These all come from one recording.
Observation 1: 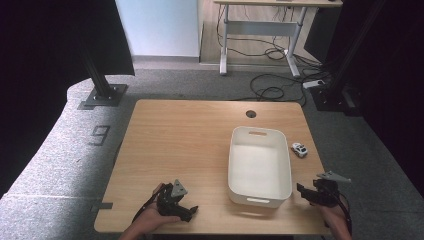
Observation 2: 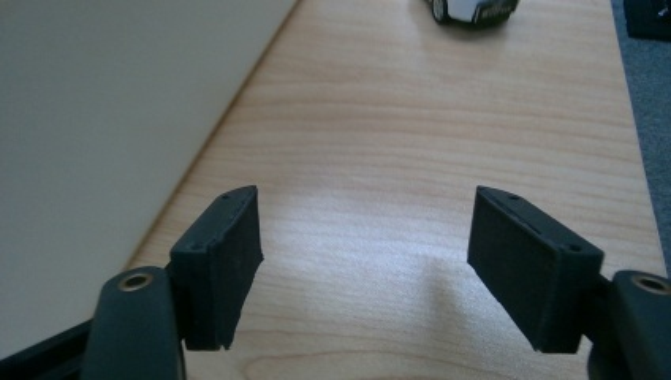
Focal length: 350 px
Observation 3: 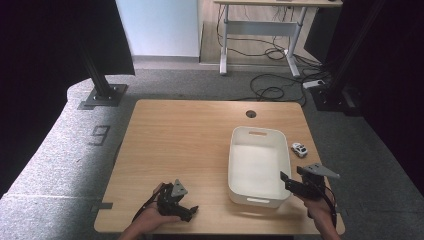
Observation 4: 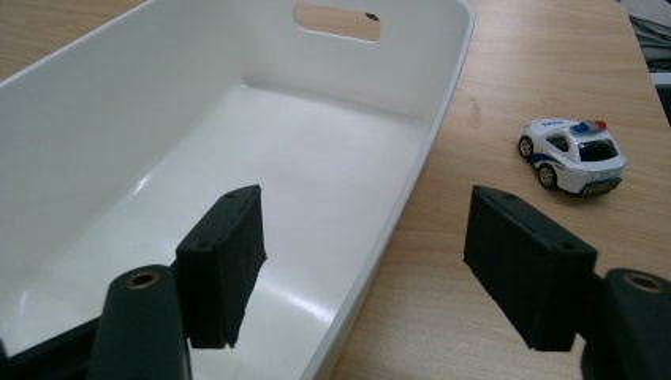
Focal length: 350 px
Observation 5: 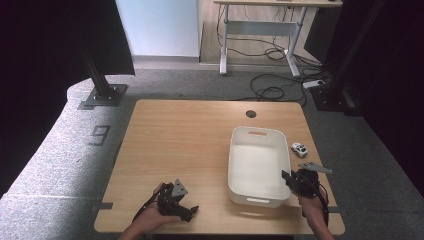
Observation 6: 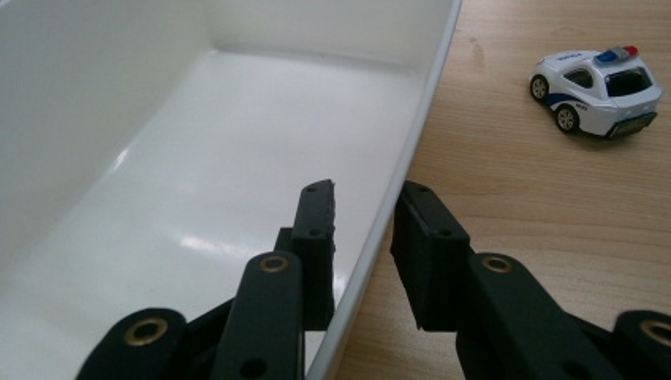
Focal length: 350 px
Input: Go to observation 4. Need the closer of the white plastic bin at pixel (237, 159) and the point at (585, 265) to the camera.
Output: point at (585, 265)
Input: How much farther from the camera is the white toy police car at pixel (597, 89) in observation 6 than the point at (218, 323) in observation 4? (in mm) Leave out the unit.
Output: 103
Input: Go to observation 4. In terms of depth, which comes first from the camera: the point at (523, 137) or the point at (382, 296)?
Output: point at (382, 296)
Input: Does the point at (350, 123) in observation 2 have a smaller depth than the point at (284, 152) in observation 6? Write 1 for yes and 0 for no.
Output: 1
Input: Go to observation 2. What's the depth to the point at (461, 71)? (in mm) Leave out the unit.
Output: 168
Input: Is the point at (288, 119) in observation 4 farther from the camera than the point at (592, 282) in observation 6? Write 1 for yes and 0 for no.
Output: 1
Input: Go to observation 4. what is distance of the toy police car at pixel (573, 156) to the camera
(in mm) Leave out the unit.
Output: 204
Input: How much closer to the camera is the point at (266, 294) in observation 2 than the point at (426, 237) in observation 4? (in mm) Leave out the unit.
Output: 84
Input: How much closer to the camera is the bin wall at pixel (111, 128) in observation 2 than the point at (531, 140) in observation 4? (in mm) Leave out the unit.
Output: 122
